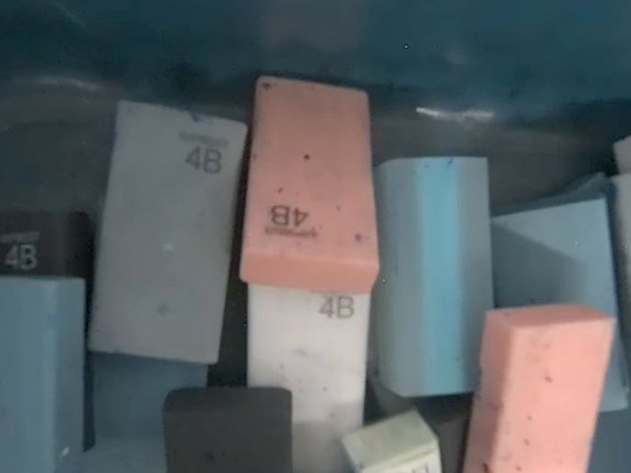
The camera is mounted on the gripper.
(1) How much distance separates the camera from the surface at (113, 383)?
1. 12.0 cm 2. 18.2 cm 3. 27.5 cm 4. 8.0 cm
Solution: 1
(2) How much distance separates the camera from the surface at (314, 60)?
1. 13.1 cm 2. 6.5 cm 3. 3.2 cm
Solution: 1
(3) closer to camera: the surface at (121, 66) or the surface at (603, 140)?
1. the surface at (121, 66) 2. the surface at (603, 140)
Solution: 1
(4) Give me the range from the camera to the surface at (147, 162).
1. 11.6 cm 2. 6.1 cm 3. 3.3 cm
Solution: 1
